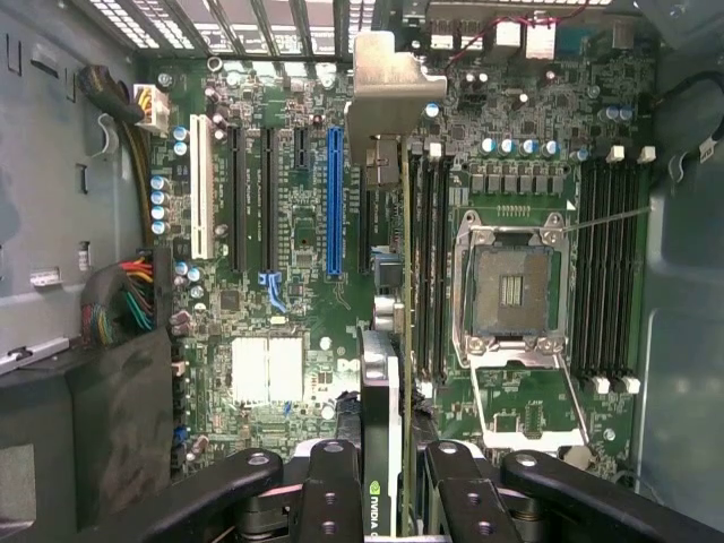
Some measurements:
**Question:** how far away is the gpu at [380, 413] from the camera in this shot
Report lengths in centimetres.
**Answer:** Approx. 13 centimetres.

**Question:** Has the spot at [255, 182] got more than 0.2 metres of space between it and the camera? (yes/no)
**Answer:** Yes.

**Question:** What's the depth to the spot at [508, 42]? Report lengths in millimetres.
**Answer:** Approx. 252 millimetres.

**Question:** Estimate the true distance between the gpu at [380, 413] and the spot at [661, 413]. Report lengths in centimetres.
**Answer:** Approx. 24 centimetres.

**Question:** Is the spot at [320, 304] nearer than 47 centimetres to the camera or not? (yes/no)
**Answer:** Yes.

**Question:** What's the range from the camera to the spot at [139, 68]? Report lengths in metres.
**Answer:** Approx. 0.27 metres.

